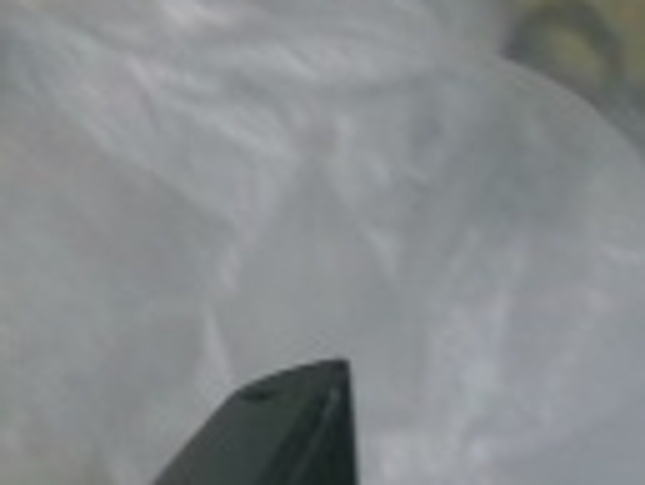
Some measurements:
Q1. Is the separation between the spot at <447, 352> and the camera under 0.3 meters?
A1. Yes.

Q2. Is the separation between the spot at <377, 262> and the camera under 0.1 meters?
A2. No.

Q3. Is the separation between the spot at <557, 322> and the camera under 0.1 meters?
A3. No.

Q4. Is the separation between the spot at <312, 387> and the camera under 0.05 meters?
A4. No.

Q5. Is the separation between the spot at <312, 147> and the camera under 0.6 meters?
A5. Yes.

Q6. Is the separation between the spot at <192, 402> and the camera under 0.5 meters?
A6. Yes.

